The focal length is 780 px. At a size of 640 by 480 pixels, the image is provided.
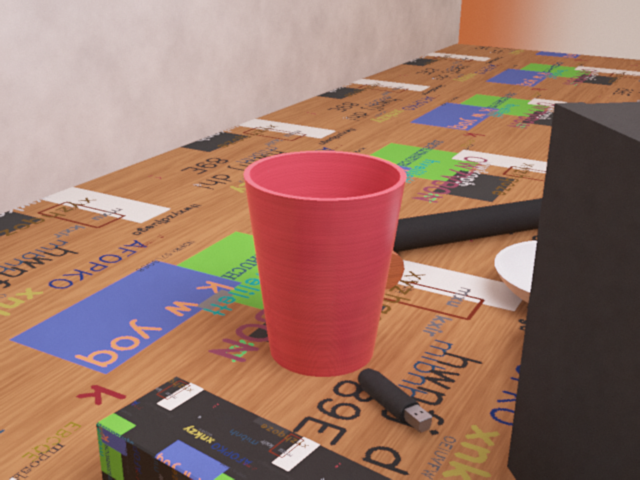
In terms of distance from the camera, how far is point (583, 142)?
10.85 inches

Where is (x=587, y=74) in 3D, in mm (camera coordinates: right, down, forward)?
(444, -274, 1285)

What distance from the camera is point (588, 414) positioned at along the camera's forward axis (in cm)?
28.5

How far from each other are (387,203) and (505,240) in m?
0.251

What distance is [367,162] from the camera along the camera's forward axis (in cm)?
44.3

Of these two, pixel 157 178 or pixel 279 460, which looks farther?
pixel 157 178

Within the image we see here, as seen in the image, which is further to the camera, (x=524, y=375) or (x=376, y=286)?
(x=376, y=286)

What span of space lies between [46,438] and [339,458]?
6.16 inches

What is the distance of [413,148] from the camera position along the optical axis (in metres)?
0.855

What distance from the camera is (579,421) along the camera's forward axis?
292 mm

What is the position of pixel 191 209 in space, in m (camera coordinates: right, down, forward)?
(-0.111, -0.026, 0.667)

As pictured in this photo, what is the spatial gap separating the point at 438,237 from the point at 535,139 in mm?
370

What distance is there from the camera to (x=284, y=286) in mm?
405

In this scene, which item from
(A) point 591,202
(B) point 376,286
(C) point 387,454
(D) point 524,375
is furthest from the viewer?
(B) point 376,286

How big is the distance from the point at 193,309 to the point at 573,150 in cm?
28.7

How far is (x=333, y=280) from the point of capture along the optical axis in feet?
1.299

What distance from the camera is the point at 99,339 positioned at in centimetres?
46.1
